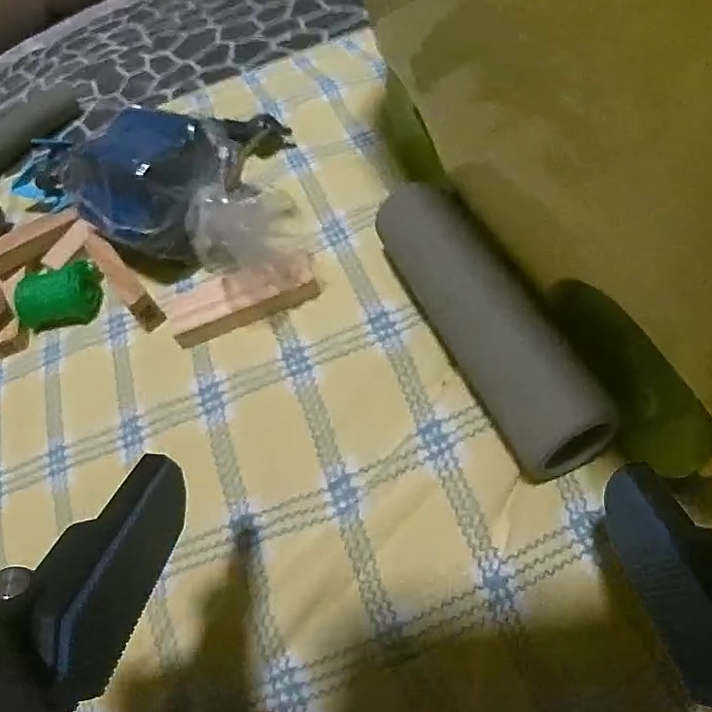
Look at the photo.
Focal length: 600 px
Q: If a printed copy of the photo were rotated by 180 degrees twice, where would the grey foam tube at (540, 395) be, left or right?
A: Right
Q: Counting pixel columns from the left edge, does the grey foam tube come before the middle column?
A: No
